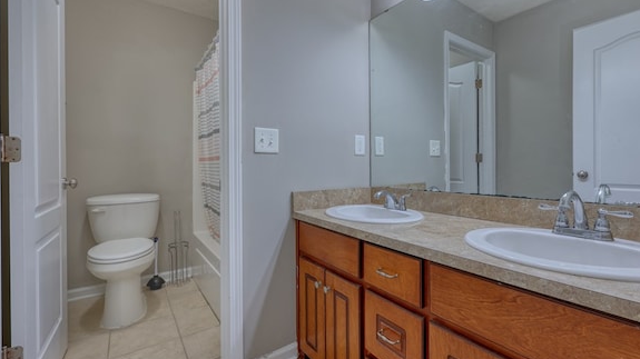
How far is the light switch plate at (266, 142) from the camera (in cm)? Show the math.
Edges: (266, 127), (266, 153)
True size ≈ 12.5 cm
Apparent size = 153 − 127 = 26 px
Focal length ≈ 300 px
Depth = focal length × true size ÷ apparent size = 300 × 12.5 ÷ 26 = 144.2 cm
